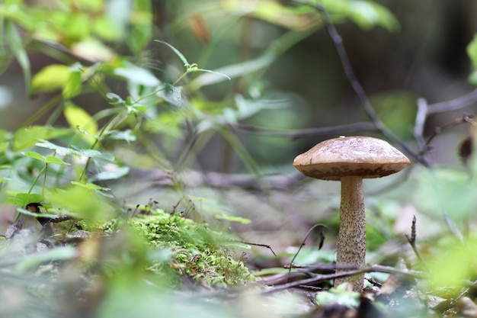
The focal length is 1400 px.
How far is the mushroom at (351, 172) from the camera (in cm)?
96.1
